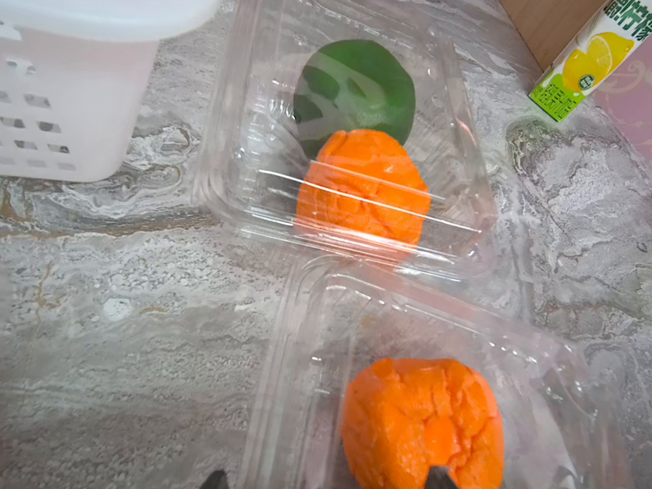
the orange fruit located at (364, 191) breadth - 6.3 cm
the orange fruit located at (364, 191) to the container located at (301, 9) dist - 23.3 cm
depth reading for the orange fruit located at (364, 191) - 17.5 cm
